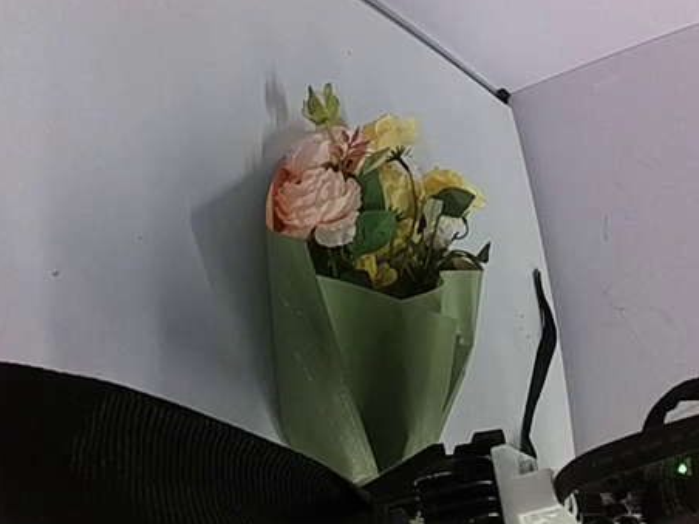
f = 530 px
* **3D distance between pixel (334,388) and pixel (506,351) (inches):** 15.6
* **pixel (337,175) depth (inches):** 14.9
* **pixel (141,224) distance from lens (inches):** 12.4
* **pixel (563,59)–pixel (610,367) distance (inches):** 21.0
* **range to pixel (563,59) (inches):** 32.3
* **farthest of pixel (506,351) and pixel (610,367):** pixel (610,367)
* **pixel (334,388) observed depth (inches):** 12.6
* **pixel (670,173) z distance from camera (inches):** 29.0
